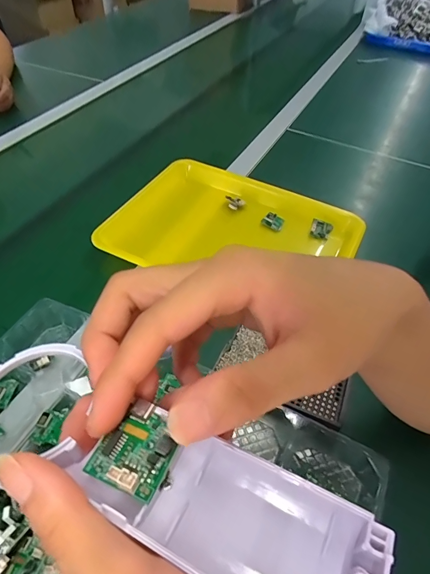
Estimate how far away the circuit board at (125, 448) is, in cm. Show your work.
Opposite edges: (163, 409), (115, 488)
True span: about 3.6 cm
Span in the image = sqrt((163 - 115)^2 + (488 - 409)^2) = 92 px
Focal length: about 360 px
Depth = focal length * true span / span in the image = 360 * 3.6 / 92 = 14.1 cm
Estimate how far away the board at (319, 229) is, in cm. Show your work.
Opposite edges: (310, 226), (330, 233)
True span: about 3.2 cm
Span in the image = sqrt((330 - 310)^2 + (233 - 226)^2) = 21 px
Depth = focal length * true span / span in the image = 360 * 3.2 / 21 = 54.9 cm
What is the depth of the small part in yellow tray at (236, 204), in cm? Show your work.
Opposite edges: (225, 199), (245, 203)
True span: about 3.2 cm
Span in the image = sqrt((245 - 225)^2 + (203 - 199)^2) = 20 px
Depth = focal length * true span / span in the image = 360 * 3.2 / 20 = 57.6 cm
